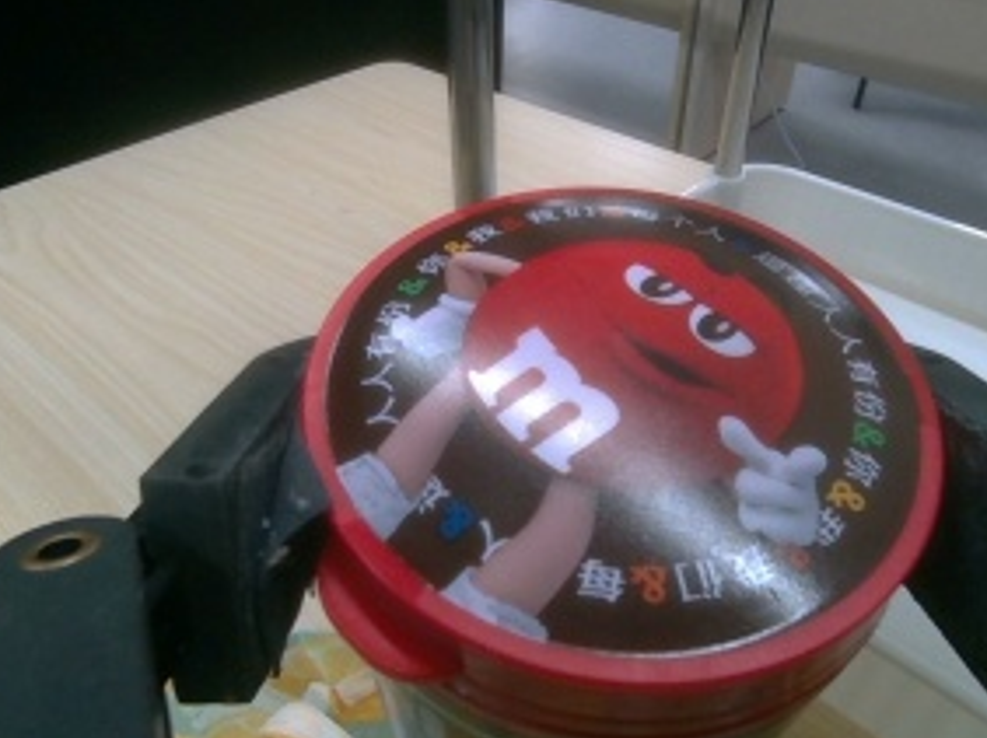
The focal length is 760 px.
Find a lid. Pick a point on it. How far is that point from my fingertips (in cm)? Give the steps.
Where the fingertips would meet: at (582, 387), depth ≈ 11.2 cm
Lid: at (621, 417), depth ≈ 7.8 cm
Forward = object depth − fingertip depth = 7.8 − 11.2 = -3.4 cm
Right of the fingertips ≈ 0.1 cm
Down from the fingertips ≈ 0.1 cm
Total distance = √(forward² + right² + down²) = √((-3.4)² + 0.1² + 0.1²) = 3.4 cm
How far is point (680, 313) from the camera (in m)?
0.088
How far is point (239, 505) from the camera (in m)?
0.066
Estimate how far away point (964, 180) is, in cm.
201.7
